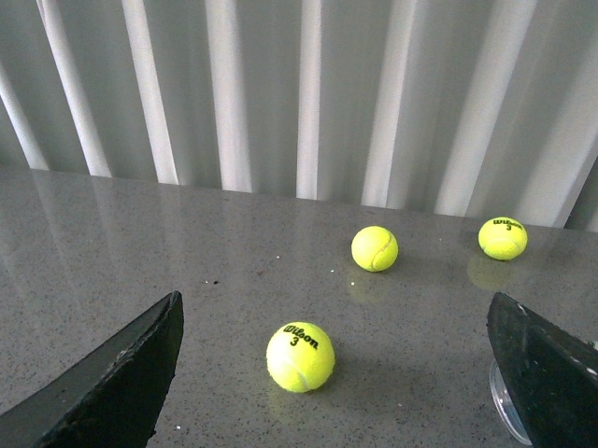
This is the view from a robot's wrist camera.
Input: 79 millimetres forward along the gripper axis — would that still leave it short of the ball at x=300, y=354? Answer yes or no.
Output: yes
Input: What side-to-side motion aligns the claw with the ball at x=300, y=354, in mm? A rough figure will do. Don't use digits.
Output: seven millimetres left
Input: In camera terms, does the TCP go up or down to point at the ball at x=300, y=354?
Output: down
